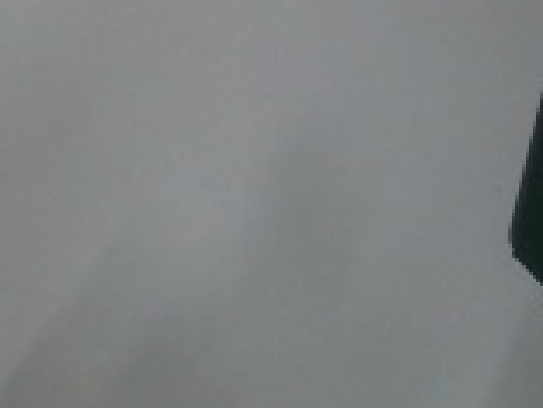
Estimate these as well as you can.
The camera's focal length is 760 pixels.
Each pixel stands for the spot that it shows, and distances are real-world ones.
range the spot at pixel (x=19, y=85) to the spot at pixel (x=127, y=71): 0.025 m
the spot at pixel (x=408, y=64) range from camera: 0.182 m
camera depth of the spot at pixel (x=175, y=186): 0.159 m
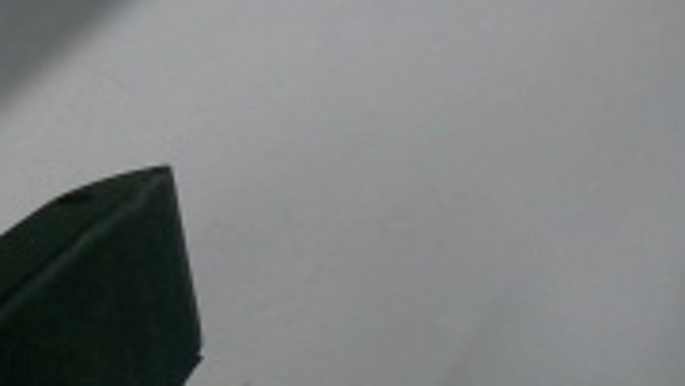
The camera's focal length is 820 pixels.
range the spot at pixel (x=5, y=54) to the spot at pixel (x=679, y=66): 0.157 m
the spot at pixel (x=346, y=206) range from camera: 0.166 m
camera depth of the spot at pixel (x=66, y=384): 0.081 m
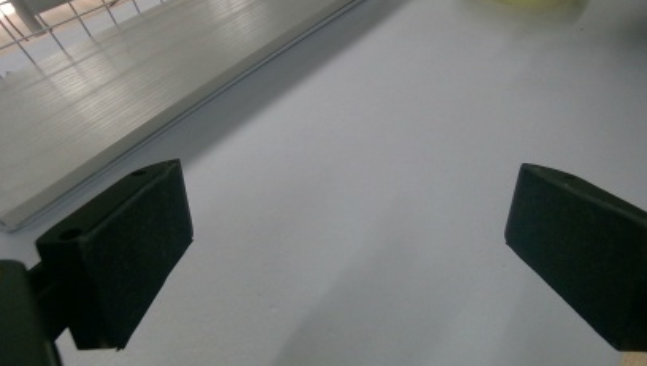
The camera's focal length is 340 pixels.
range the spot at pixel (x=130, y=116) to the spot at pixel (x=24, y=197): 0.076 m
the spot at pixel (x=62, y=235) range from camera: 0.062 m
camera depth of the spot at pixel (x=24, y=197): 0.191 m
